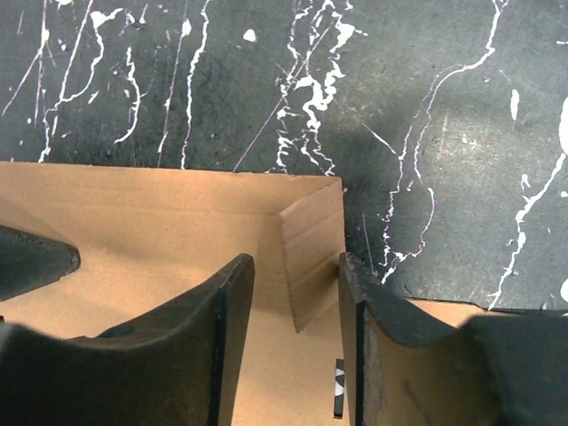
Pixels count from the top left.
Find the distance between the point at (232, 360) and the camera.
10.9 centimetres

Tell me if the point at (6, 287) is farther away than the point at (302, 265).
Yes

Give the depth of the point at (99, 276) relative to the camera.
18.9 centimetres

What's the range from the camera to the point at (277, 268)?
16.5 centimetres

